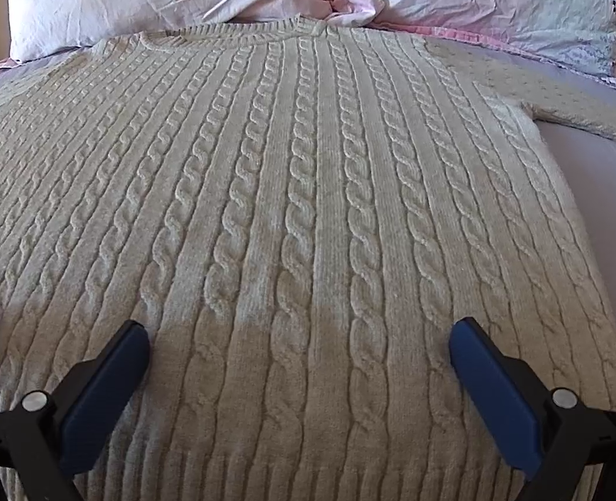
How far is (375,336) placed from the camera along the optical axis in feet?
0.39

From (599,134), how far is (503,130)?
150 millimetres

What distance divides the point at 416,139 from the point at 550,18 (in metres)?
0.36

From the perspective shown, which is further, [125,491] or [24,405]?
[125,491]

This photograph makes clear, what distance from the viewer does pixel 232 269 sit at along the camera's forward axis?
5.32 inches

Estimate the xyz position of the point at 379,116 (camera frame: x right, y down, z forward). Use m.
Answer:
(0.046, -0.085, 0.215)

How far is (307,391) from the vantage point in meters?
0.11

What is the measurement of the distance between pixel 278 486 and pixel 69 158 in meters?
0.21

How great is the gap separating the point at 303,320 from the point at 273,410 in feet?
0.11

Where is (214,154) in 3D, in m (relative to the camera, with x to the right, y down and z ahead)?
(-0.051, -0.051, 0.185)

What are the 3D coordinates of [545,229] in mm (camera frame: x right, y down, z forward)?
(117, -8, 149)

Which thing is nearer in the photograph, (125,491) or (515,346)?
(125,491)

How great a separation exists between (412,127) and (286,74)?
11.4 centimetres

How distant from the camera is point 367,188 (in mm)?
168

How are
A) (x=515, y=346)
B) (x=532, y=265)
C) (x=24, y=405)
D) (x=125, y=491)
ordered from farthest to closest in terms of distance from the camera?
(x=532, y=265) → (x=515, y=346) → (x=125, y=491) → (x=24, y=405)

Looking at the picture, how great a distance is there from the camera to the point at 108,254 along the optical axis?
137mm

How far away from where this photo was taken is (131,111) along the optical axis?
223mm

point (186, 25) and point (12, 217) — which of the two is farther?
point (186, 25)

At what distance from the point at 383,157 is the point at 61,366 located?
179 millimetres

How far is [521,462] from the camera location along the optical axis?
6.0 centimetres

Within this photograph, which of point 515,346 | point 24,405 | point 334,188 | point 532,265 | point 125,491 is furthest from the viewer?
point 334,188

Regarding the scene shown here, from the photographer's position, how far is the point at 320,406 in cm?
10.2

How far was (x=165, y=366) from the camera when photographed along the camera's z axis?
0.11 metres
